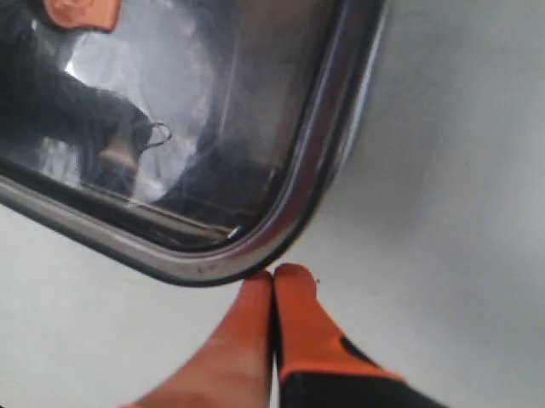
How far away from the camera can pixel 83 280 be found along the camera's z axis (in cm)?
25.2

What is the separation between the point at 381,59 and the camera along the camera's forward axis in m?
0.168

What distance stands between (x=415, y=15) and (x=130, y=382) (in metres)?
0.237

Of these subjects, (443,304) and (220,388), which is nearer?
(220,388)

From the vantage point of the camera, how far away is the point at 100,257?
24.4cm

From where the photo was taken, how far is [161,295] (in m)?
0.227

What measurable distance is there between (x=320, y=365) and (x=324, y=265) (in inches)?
4.54

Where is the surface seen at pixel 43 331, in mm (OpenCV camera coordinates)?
(-146, 93, 271)

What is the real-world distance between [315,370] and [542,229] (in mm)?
119

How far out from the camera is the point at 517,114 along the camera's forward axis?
0.150m

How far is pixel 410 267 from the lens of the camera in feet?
0.554

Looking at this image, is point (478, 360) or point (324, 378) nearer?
point (324, 378)

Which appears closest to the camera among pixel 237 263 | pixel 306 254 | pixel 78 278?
pixel 237 263

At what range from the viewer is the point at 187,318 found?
0.220m

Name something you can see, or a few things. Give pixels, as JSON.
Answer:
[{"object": "lid", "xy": [213, 127]}]

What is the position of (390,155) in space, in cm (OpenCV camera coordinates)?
(4.8, -1.2, 16.9)

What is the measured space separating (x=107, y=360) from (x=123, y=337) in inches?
0.84

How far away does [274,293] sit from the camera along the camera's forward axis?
0.327 feet
